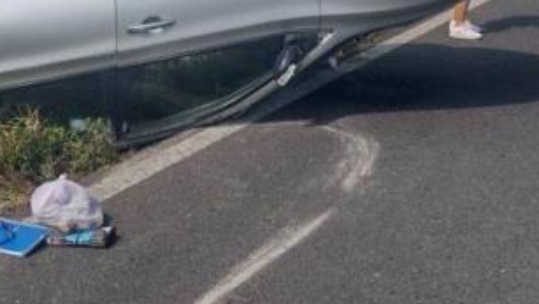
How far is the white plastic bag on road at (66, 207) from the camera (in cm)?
482.0
